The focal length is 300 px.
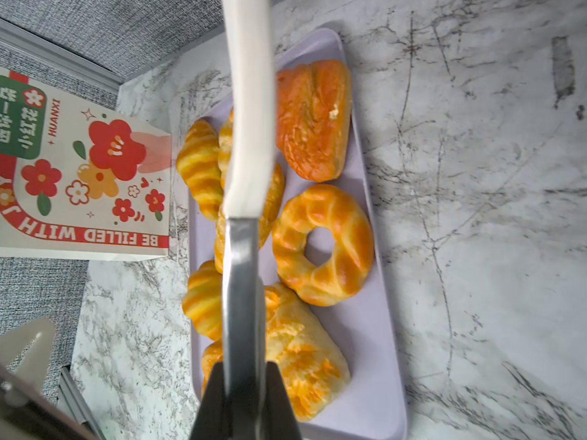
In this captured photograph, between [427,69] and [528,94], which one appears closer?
[528,94]

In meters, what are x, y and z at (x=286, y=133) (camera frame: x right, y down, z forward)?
(-0.009, -0.080, 0.291)

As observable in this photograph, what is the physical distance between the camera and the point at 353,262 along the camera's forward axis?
10.14 inches

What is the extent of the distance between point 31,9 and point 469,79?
2.473ft

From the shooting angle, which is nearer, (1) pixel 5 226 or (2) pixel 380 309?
(2) pixel 380 309

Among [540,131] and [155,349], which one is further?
[155,349]

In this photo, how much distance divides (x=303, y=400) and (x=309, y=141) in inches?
8.36

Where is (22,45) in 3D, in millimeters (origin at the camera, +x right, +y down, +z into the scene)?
(-614, -372, 574)

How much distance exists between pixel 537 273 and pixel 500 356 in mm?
55

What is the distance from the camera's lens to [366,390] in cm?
26.3

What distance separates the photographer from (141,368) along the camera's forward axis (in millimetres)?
479

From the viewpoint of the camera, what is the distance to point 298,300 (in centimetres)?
29.3

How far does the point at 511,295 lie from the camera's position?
22.1cm

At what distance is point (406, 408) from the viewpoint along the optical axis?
239mm

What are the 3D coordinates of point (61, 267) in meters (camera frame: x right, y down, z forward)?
(-0.608, 0.117, 0.696)

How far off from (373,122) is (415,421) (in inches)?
9.19

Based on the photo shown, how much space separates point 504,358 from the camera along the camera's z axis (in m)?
0.219

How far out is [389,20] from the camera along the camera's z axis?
29.3 cm

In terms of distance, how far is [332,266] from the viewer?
0.265 metres

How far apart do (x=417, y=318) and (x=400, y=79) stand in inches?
7.59

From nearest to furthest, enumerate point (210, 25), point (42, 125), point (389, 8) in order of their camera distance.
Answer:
point (389, 8)
point (42, 125)
point (210, 25)

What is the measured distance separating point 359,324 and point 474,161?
151 millimetres

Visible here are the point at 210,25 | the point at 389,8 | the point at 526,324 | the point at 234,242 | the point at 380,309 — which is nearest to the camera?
the point at 234,242
